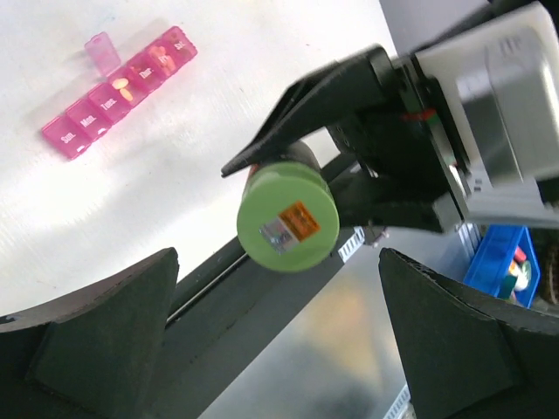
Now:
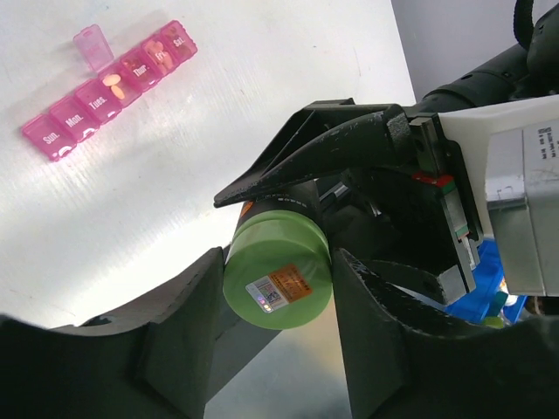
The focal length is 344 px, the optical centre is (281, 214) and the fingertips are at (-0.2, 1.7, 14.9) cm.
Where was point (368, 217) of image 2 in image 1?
[365, 177]
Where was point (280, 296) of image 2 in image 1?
[291, 235]
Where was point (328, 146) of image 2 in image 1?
[321, 97]
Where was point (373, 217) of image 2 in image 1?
[370, 177]
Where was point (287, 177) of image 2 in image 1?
[287, 135]
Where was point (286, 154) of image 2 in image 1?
[284, 115]
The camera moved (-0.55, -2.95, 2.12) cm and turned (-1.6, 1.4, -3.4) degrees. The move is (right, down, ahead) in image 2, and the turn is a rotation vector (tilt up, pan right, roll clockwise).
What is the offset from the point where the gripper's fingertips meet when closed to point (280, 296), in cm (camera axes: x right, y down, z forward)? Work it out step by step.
In image 1: (291, 235)
Lens distortion: small
Corrected for the turn = (291, 235) rotated by (1.6, -1.4, 3.4) degrees = (282, 226)
Shift in y = 226 − 296 = -70 px
Pixels from centre = 226 − 214 = 12 px
Depth = (focal length × move down − pixels from centre × move ahead) ÷ shift = (344 × (-2.95) − 12 × 2.12) ÷ (-70) = (-1014.8 − 25.44) ÷ (-70) = -1040.24 ÷ (-70) = 14.9 cm
Right of the camera = (x − centre x) × depth ÷ focal length = (280 − 281) × 14.9 ÷ 344 = 0.0 cm
Down from the camera = (y − centre y) × depth ÷ focal length = (296 − 214) × 14.9 ÷ 344 = 3.6 cm
Offset = (right, down, depth) − fingertips = (0.0, 3.6, 14.9) − (-0.2, 1.7, 14.9) = (0.2, 1.9, 0.0) cm
Between the fingers? maybe
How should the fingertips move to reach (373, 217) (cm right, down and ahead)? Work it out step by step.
In image 1: (370, 177)
Lens distortion: small
Corrected for the turn = (370, 177) rotated by (1.6, -1.4, 3.4) degrees = (364, 173)
Shift in y = 173 − 217 = -44 px
Pixels from centre = 173 − 214 = -41 px
Depth = (focal length × move down − pixels from centre × move ahead) ÷ shift = (344 × (-2.95) − (-41) × 2.12) ÷ (-44) = (-1014.8 − (-86.92)) ÷ (-44) = -927.88 ÷ (-44) = 21.1 cm
Right of the camera = (x − centre x) × depth ÷ focal length = (373 − 281) × 21.1 ÷ 344 = 5.6 cm
Down from the camera = (y − centre y) × depth ÷ focal length = (217 − 214) × 21.1 ÷ 344 = 0.2 cm
Offset = (right, down, depth) − fingertips = (5.6, 0.2, 21.1) − (-0.2, 1.7, 14.9) = (5.8, -1.5, 6.2) cm
Between the fingers? no
